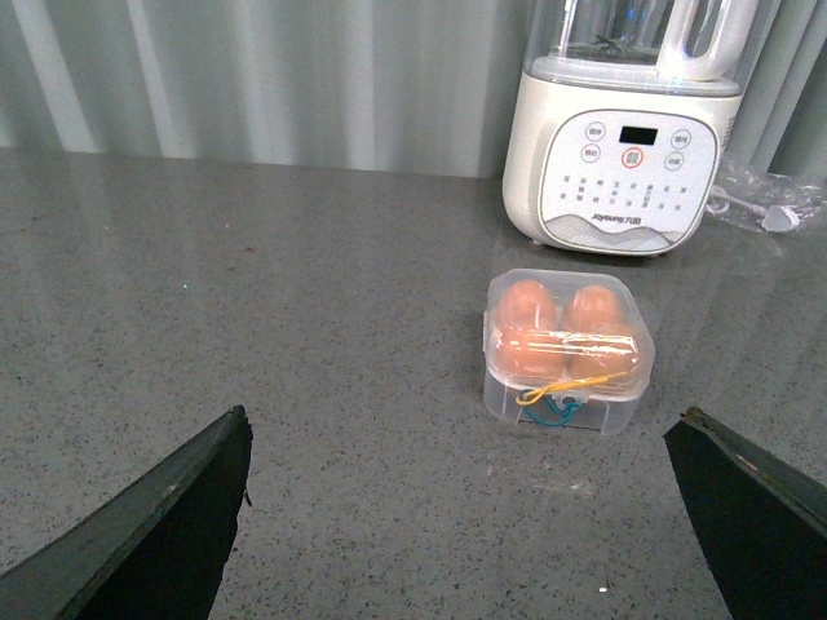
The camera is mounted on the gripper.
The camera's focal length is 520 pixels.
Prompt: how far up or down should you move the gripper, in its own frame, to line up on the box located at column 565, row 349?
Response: 99 millimetres down

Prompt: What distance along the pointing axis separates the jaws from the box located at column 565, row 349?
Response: 178 millimetres

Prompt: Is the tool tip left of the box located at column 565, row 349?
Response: yes

